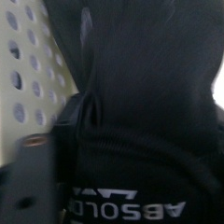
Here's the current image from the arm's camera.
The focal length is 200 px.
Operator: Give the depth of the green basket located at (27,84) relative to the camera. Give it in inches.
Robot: about 4.0 inches
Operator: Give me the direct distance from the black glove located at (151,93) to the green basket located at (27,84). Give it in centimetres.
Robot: about 6.1 centimetres
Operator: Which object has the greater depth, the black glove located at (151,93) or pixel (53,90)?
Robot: pixel (53,90)
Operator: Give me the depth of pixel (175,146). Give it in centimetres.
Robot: about 7.6 centimetres
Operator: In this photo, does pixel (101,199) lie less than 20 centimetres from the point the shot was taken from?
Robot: yes
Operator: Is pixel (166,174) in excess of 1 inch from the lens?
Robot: yes
